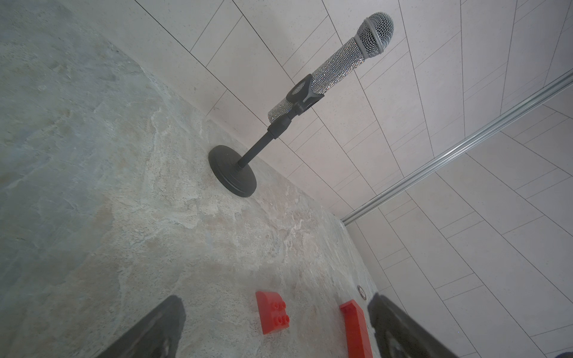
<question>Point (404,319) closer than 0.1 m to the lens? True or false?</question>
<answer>true</answer>
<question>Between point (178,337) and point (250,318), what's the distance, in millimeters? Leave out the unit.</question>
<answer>164</answer>
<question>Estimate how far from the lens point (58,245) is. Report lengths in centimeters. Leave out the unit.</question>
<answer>14.1</answer>
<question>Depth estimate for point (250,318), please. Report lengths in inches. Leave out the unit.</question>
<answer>9.1</answer>
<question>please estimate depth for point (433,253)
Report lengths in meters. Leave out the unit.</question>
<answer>0.707</answer>
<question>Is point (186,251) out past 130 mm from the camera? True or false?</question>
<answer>true</answer>
